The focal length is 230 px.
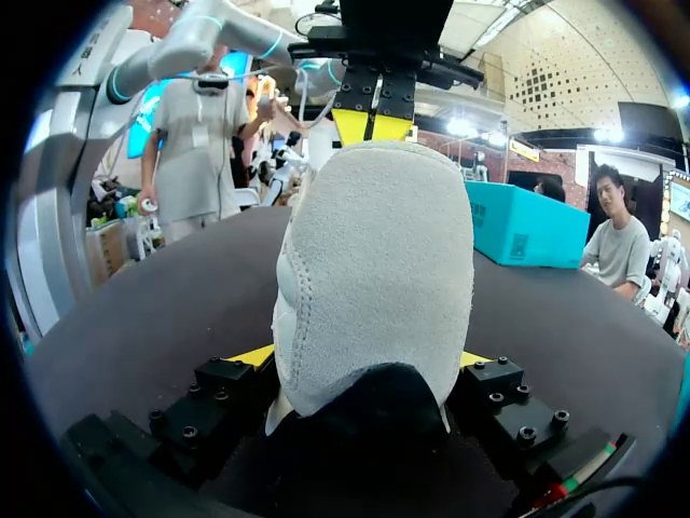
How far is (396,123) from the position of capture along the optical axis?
0.340 ft

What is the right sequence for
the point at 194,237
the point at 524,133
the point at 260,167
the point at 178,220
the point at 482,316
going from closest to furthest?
the point at 482,316 → the point at 194,237 → the point at 178,220 → the point at 260,167 → the point at 524,133

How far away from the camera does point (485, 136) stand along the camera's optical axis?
15.355 feet

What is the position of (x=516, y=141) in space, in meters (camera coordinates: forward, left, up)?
(4.241, -4.112, 3.240)

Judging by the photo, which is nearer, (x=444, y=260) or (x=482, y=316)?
(x=444, y=260)

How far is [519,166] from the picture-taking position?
445.8cm

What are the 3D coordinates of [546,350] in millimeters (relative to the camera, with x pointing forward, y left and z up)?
(143, -167, -76)

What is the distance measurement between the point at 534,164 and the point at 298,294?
6752mm

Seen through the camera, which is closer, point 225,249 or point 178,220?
point 225,249

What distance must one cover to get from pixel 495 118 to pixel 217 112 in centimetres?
649.8

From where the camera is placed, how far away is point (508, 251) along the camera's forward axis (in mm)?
337

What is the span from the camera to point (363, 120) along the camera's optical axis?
4.10 inches

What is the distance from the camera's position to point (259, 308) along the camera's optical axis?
193mm

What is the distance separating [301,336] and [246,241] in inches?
15.46

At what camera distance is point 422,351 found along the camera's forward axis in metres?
0.055

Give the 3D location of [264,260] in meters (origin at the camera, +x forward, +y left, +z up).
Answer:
(0.303, 0.136, 0.007)

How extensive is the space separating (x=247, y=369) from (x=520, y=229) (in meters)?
0.420

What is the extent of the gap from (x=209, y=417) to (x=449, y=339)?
2.79 inches

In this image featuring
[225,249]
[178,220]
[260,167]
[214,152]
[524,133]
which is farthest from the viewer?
[524,133]

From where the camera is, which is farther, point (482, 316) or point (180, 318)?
point (482, 316)

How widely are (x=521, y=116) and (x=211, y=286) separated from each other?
701.0 cm

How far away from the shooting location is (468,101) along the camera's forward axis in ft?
14.623

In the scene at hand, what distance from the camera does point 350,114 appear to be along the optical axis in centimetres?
10.4
